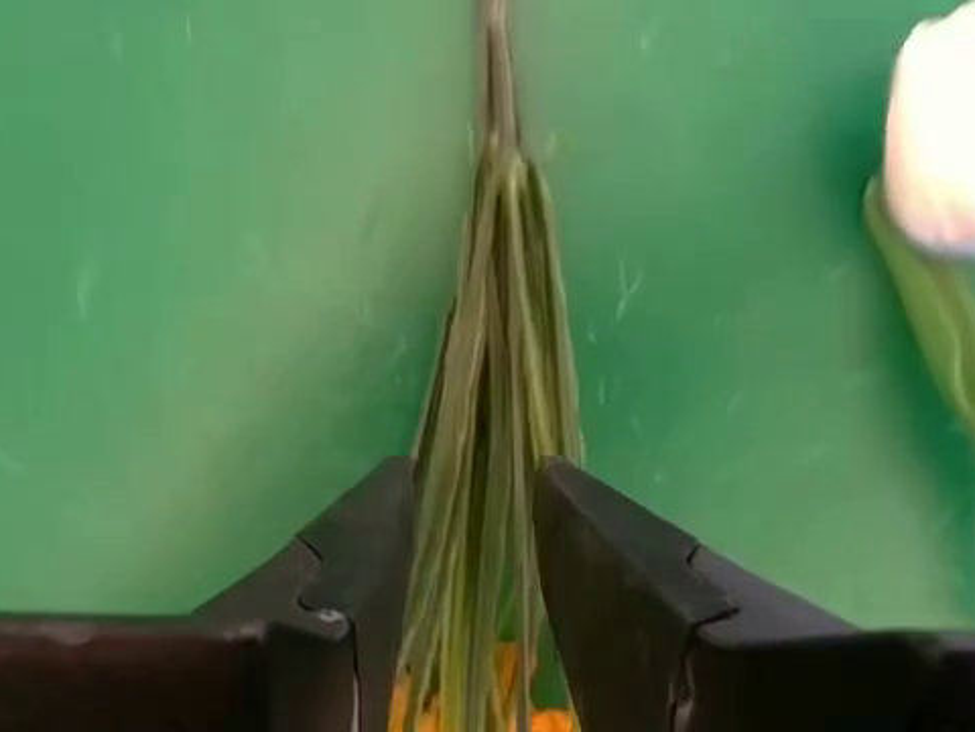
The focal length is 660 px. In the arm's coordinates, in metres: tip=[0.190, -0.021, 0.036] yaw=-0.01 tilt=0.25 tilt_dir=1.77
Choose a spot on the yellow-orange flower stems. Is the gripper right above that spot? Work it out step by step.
Yellow-orange flower stems: pixel (492, 407)
Spot straight below the gripper: (447, 445)
Error right in the image: about 0.010 m
Error up in the image: about 0.008 m
Image right, in the arm's axes = (cos(yaw), sin(yaw)) = (cos(-0.01), sin(-0.01)) = (1.000, -0.010)
Image up, in the arm's axes = (-sin(yaw), cos(yaw)) = (0.010, 1.000)
Move = error right * image right + error up * image up = 0.010 * (1.000, -0.010) + 0.008 * (0.010, 1.000) = (0.010, 0.008) m
Target = tip + move = (0.190, -0.021) + (0.010, 0.008) = (0.200, -0.013) m
Distance to move = sqrt(0.010^2 + 0.008^2) = 0.013 m
Lined up (within 0.02 m)? 0.013 < 0.02, so yes
